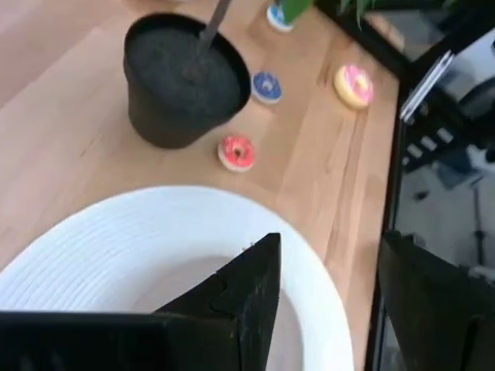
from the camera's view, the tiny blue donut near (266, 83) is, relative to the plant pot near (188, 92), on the right.
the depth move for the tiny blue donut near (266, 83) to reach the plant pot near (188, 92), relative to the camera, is closer
